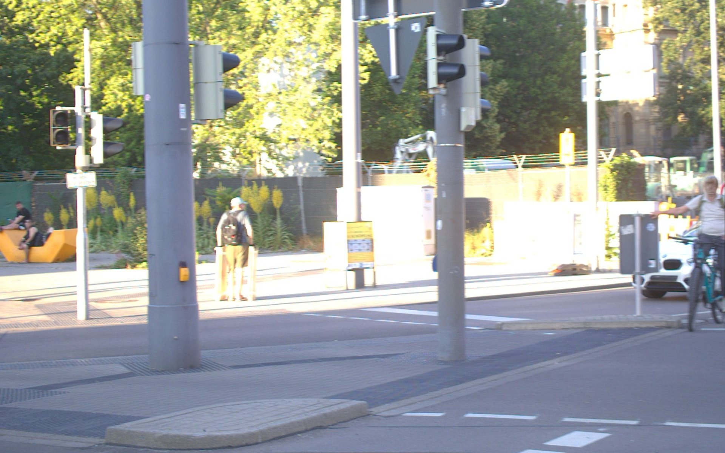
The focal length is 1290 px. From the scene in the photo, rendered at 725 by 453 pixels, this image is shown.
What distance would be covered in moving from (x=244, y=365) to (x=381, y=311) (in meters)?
7.33

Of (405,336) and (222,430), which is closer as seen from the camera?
(222,430)

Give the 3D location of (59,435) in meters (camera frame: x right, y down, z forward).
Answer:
(-2.07, 1.46, 8.93)

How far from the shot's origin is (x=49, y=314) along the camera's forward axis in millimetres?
21479

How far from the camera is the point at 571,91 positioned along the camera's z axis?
72.4 meters

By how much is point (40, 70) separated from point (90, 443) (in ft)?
170

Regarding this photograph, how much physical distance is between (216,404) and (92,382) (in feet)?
7.34

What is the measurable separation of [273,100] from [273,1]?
5.54 m

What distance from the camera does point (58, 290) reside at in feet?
90.3

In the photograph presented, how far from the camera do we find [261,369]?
12587mm

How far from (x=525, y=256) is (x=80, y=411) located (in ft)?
77.8

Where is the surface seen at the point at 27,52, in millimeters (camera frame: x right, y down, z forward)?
(-15604, -7892, 60679)

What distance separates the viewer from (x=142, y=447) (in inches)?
322

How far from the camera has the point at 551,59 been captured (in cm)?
7278

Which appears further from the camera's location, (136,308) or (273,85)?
(273,85)

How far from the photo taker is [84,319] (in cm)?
2034

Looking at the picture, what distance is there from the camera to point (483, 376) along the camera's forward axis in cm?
1162

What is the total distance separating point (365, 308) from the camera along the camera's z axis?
20738mm

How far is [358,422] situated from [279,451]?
1.04 metres

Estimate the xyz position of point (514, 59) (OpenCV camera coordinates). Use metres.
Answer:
(8.58, -8.99, 72.00)

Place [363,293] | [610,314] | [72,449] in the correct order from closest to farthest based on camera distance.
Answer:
1. [72,449]
2. [610,314]
3. [363,293]

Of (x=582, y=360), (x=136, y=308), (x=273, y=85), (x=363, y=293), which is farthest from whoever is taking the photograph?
(x=273, y=85)

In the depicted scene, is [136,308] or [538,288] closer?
[136,308]
